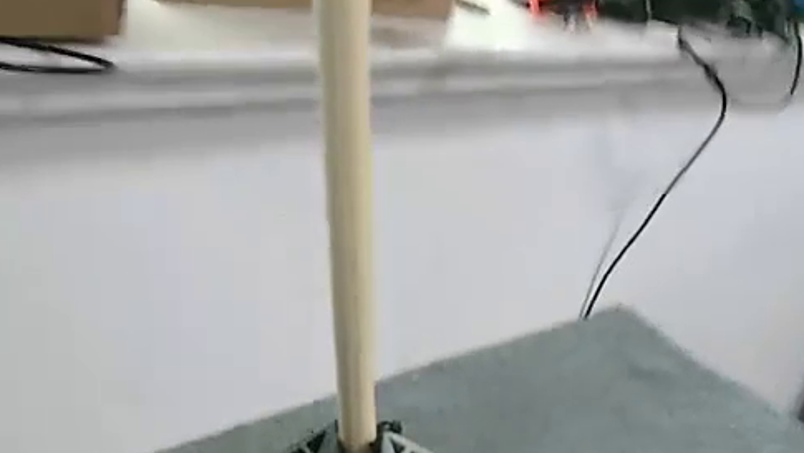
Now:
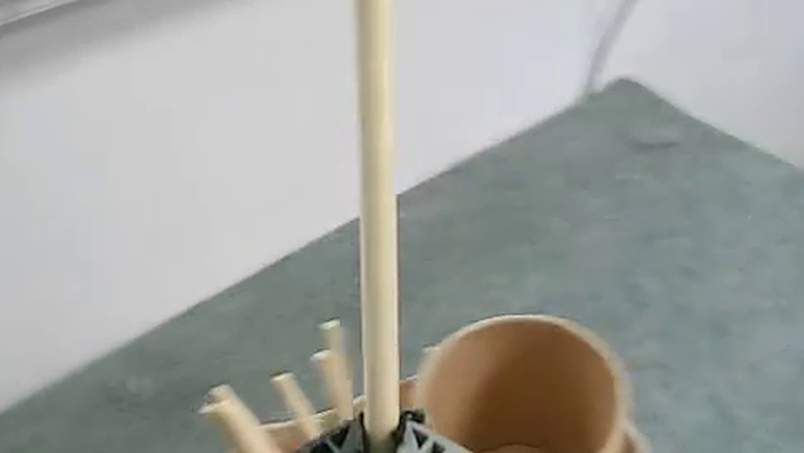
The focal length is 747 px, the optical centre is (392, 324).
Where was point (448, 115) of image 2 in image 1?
[452, 306]
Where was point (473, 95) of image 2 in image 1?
[480, 291]
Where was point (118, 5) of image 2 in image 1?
[147, 127]
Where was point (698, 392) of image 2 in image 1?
out of view
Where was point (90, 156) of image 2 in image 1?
[73, 272]
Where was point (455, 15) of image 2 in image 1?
[476, 211]
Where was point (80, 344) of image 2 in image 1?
out of view
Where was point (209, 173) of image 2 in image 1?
[197, 315]
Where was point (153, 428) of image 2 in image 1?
out of view
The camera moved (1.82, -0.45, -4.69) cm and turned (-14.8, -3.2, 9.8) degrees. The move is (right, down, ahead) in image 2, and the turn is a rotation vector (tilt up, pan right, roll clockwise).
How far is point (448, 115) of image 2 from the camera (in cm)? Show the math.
Match in image 1: (452, 306)
Lens distortion: small
Without the rotation = (452, 306) rotated by (14.8, 3.2, -9.8) degrees = (477, 93)
Disparity in x = 477 - 448 = 29 px
Pixels from centre = 477 - 392 = 85 px
Depth = (focal length · move right - pixels from centre · move ahead) / disparity = (747 · 1.82 - 85 · (-4.69)) / 29 = (1359.54 - (-398.65)) / 29 = 1758.19 / 29 = 60.6 cm
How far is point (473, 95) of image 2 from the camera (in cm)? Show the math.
Match in image 1: (480, 291)
Lens distortion: small
Without the rotation = (480, 291) rotated by (14.8, 3.2, -9.8) degrees = (504, 71)
Disparity in x = 504 - 473 = 31 px
Pixels from centre = 504 - 392 = 112 px
Depth = (focal length · move right - pixels from centre · move ahead) / disparity = (747 · 1.82 - 112 · (-4.69)) / 31 = (1359.54 - (-525.28)) / 31 = 1884.82 / 31 = 60.8 cm
